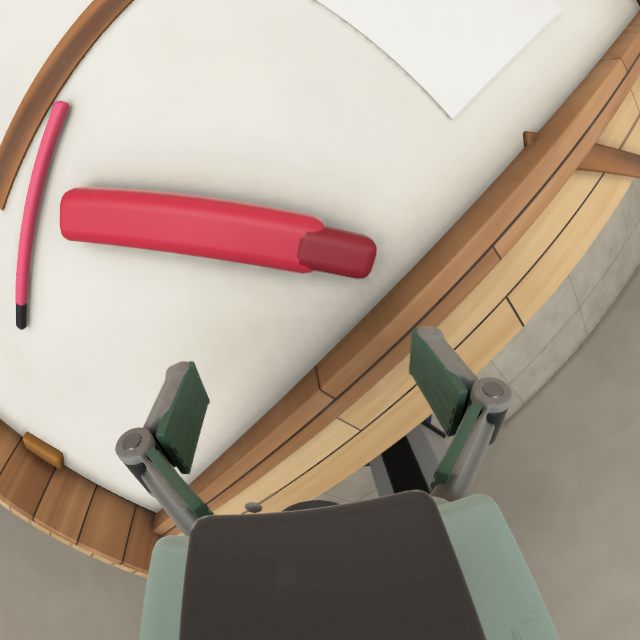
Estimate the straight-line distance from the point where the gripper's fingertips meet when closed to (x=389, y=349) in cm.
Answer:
7.9

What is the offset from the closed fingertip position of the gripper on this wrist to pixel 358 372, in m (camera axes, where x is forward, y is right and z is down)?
(0.065, 0.032, 0.014)

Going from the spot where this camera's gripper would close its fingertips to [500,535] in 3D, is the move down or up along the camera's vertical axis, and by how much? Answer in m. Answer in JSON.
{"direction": "down", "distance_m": 0.018}

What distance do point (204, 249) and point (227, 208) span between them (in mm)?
25

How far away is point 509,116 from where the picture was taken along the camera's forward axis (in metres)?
0.155

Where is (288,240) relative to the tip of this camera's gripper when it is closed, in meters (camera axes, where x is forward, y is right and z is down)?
(0.023, -0.010, -0.063)

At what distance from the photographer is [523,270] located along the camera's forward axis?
0.735 ft

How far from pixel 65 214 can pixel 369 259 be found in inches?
7.25

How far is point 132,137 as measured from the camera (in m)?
0.138

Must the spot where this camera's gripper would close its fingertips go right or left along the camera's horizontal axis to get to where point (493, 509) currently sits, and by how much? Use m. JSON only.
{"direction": "right", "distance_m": 0.040}

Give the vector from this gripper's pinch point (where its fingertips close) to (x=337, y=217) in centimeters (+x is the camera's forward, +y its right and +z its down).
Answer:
(4.6, 1.7, -8.4)

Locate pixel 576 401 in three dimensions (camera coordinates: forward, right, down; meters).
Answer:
(1.246, 1.440, 0.458)

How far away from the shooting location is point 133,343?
0.202 meters

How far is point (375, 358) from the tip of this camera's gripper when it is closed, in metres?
0.075

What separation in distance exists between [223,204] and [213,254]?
0.091 feet

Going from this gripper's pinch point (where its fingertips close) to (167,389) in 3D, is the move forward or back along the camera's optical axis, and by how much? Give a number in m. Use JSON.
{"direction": "back", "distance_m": 0.027}

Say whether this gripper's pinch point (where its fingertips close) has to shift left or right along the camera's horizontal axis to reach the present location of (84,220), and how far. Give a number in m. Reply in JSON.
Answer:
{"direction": "left", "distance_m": 0.129}

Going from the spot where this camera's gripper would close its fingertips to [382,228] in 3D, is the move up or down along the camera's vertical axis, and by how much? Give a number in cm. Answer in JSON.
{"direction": "up", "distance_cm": 8.0}

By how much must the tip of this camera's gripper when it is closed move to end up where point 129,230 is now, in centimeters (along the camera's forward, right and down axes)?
(0.6, -9.9, -7.0)

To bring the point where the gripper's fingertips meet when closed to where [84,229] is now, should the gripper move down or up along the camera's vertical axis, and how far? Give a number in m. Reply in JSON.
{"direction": "up", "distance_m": 0.074}
